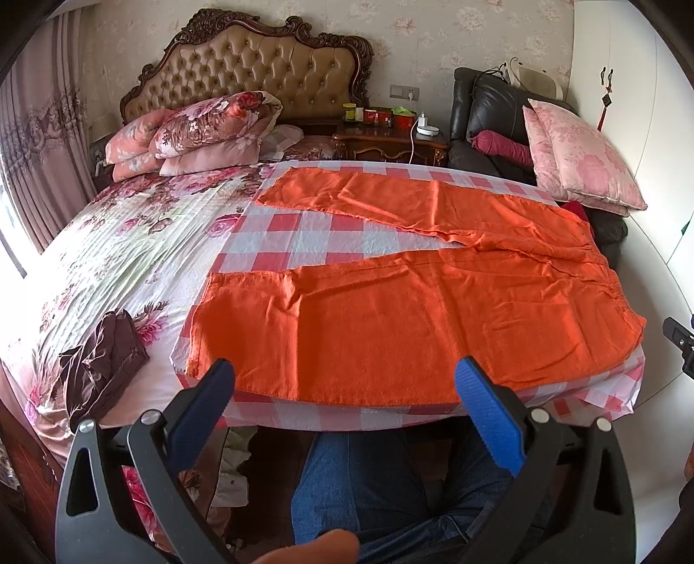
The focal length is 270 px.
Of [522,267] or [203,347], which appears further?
[522,267]

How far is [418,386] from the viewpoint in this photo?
25.7 centimetres

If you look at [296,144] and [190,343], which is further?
[296,144]

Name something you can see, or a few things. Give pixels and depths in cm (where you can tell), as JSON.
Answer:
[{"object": "red-and-white checked cloth", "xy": [304, 234], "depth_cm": 43.6}, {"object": "floral bedspread", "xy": [130, 243], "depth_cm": 83.7}, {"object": "dark maroon garment", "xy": [100, 365]}]

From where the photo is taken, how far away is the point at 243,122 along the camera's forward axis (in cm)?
104.6

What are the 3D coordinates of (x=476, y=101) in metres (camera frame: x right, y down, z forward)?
(0.653, -0.934, 1.008)

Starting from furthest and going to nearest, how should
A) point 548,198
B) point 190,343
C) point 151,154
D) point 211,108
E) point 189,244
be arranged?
point 151,154, point 211,108, point 189,244, point 548,198, point 190,343

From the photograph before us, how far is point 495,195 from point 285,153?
1144mm

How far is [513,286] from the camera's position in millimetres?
332

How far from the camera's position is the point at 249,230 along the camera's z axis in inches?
18.09

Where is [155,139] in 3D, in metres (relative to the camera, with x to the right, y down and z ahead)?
(-1.115, -0.850, 1.087)

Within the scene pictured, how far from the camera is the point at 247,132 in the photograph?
1.140 meters

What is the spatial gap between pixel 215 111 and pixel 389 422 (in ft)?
4.621

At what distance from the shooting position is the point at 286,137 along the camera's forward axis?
136.2 cm

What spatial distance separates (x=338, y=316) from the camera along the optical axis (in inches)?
12.53

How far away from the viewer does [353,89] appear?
4.154ft

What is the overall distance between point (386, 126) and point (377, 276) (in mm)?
1265

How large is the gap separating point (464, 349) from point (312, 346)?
17.1 cm
